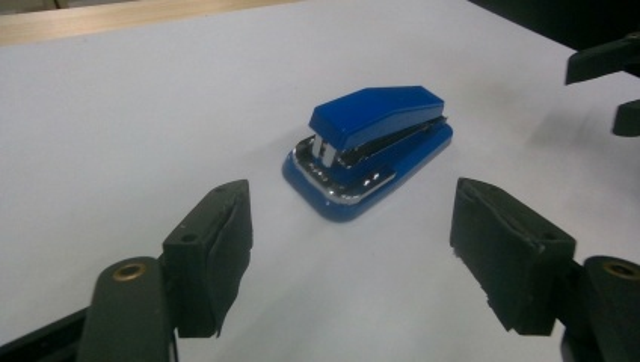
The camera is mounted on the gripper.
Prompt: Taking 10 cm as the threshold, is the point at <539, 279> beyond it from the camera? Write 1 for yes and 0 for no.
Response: 0

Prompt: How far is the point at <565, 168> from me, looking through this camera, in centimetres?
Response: about 26.4 cm

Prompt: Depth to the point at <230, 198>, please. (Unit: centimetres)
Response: about 8.8 cm

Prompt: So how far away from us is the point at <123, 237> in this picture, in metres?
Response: about 0.160 m

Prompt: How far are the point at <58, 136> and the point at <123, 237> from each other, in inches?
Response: about 3.4 in

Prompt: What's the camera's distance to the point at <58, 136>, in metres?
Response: about 0.193 m

